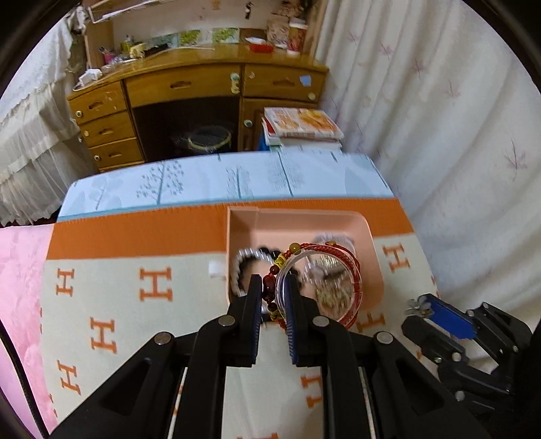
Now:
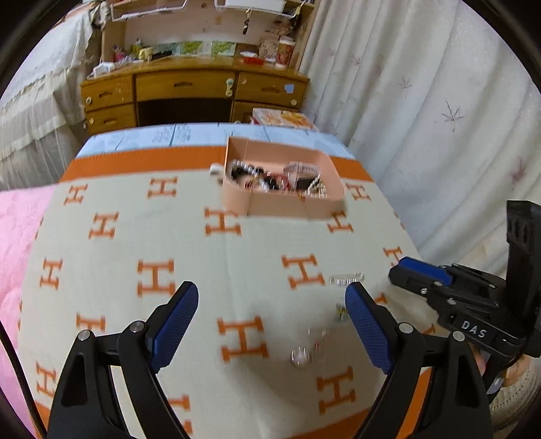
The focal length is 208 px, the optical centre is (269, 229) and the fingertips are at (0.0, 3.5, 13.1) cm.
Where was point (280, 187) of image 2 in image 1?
[303, 280]
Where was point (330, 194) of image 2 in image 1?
[367, 284]
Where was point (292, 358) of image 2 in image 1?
out of view
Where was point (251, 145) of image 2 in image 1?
[262, 216]
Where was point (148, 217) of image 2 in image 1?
[146, 330]
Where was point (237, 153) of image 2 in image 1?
[245, 225]
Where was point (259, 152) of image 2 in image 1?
[274, 221]
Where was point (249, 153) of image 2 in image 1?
[260, 223]
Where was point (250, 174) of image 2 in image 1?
[264, 261]
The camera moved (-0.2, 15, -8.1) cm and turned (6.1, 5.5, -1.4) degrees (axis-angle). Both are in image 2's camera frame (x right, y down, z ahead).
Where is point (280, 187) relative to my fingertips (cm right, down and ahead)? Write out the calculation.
Match in image 1: (303, 280)
Lens distortion: small
Corrected for the turn = (303, 280) rotated by (-6.1, -5.5, 1.4) degrees = (282, 304)
Parallax in y = 304 - 187 = 117 px
Pixels from centre = 304 - 229 = 75 px
Depth = (focal length · move down - pixels from centre · move ahead) / parallax = (208 · 15 - 75 · (-8.1)) / 117 = (3120 - (-607.5)) / 117 = 3727.5 / 117 = 31.9 cm
Right of the camera = (x - centre x) · depth / focal length = (280 - 269) · 31.9 / 208 = 1.7 cm
Down from the camera = (y - centre y) · depth / focal length = (187 - 229) · 31.9 / 208 = -6.4 cm
Offset = (right, down, depth) - fingertips = (1.7, -6.4, 31.9) - (0.0, 3.5, 13.1) = (1.7, -9.9, 18.8) cm
Between the fingers? no
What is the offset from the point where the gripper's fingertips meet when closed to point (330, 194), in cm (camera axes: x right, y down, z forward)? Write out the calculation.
Match in image 1: (367, 284)
Lens distortion: large, but it has little effect on this depth
Corrected for the turn = (367, 284) rotated by (-6.1, -5.5, 1.4) degrees = (345, 308)
Parallax in y = 308 - 194 = 114 px
Pixels from centre = 308 - 229 = 79 px
Depth = (focal length · move down - pixels from centre · move ahead) / parallax = (208 · 15 - 79 · (-8.1)) / 114 = (3120 - (-639.9)) / 114 = 3759.9 / 114 = 33.0 cm
Right of the camera ≈ 10.1 cm
Down from the camera ≈ -5.7 cm
Offset = (right, down, depth) - fingertips = (10.1, -5.7, 33.0) - (0.0, 3.5, 13.1) = (10.1, -9.2, 19.9) cm
Between the fingers? no
